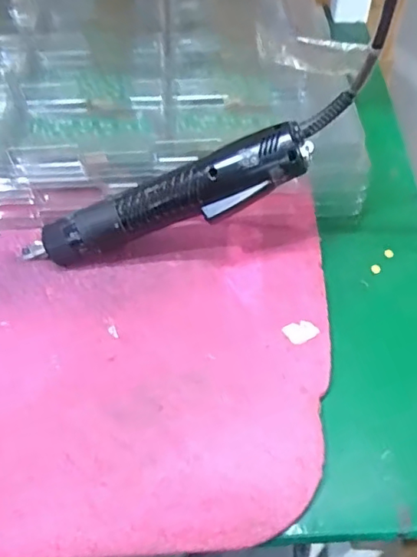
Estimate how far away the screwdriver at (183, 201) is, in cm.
39.6
